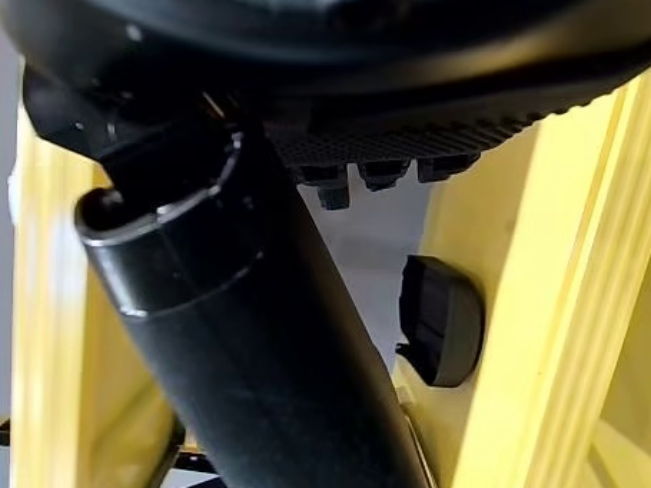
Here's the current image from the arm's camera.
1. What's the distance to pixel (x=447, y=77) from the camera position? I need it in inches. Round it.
2 in
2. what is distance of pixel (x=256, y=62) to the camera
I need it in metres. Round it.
0.05 m
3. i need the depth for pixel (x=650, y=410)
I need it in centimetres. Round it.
58 cm
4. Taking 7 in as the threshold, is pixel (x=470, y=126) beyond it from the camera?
no
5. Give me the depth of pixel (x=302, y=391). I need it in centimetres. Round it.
6 cm
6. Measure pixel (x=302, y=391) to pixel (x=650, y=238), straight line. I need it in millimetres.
310 mm
